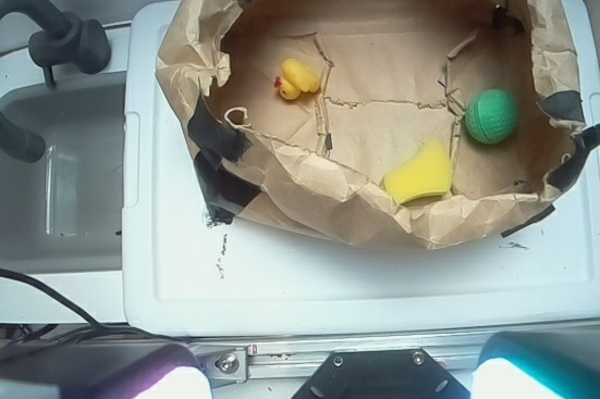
Find the distance between the yellow rubber duck at (294, 78) and the yellow sponge at (424, 175). Report lengths in millimeters. Digits only.
Answer: 130
Would you mind estimating how wide the green sponge at (492, 115) is (millimeters)? Digits only.
Answer: 39
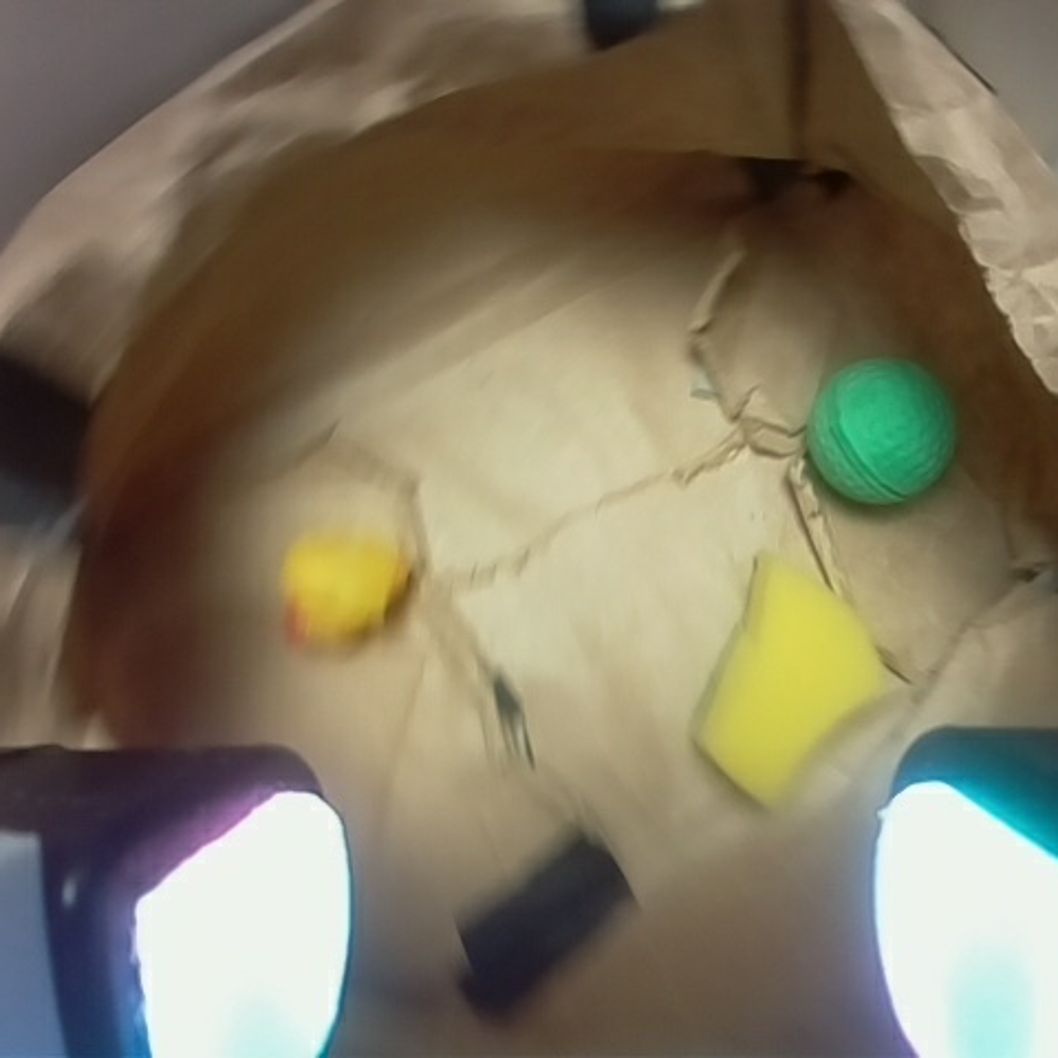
Find the distance between the green sponge at (882, 433) and the rubber duck at (344, 587). Report lengths in millimeters. Digits only.
Answer: 154
Would you mind estimating how wide the rubber duck at (344, 587) is (millimeters)? Digits only.
Answer: 37
